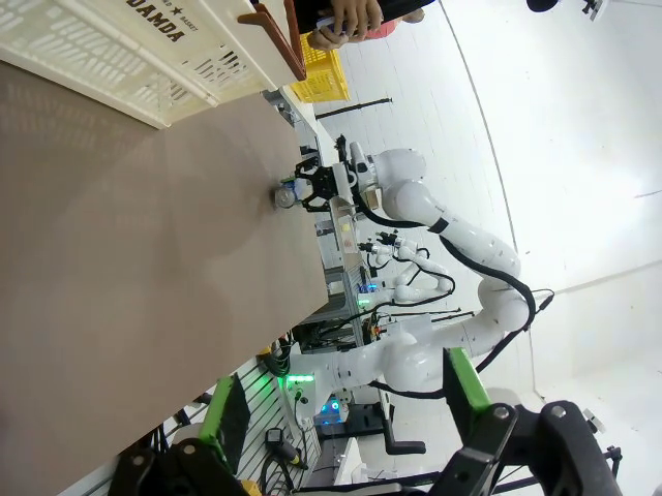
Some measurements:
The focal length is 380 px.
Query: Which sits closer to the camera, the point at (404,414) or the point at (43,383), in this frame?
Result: the point at (43,383)
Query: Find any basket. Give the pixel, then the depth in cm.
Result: (115,48), 25.2 centimetres
